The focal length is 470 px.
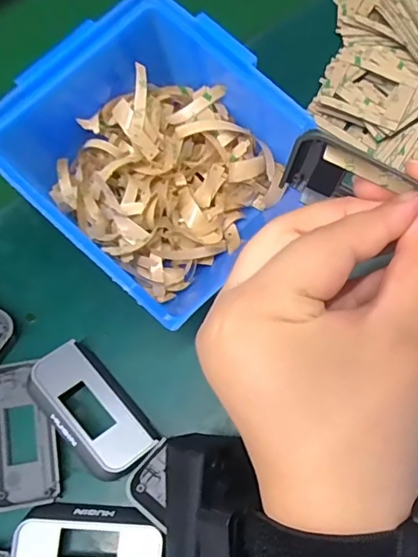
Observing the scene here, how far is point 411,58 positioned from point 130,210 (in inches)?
7.93

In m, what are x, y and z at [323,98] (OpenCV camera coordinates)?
(0.074, -0.108, 0.303)

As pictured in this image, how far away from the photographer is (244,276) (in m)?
0.165

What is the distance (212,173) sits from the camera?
28.7 centimetres

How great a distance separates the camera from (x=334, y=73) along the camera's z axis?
0.309 meters

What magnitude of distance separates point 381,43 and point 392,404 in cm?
26.3

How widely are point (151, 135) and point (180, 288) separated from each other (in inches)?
3.41

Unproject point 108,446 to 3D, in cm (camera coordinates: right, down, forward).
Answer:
(-4.9, 8.9, 24.9)

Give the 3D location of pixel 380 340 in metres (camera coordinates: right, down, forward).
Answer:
(0.056, 0.021, 0.145)

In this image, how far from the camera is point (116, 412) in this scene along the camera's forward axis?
0.848 ft

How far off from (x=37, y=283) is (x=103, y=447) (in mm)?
107

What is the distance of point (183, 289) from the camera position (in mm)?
275

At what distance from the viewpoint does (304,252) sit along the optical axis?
0.152 m

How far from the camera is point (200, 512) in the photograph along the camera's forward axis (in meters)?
0.174

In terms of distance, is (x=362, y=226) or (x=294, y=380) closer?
(x=294, y=380)

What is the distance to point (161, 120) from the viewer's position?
0.288 meters

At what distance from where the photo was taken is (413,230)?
0.544 feet

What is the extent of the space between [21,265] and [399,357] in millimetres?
235

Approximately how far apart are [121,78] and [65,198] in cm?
7.4
